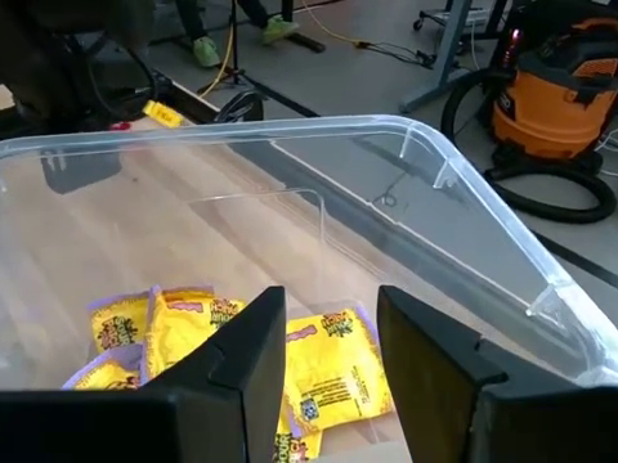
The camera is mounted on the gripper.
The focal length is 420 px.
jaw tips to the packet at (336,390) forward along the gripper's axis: 11.9cm
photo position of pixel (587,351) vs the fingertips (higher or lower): lower
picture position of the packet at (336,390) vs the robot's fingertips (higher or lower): lower
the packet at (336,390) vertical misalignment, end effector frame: down 13.4cm
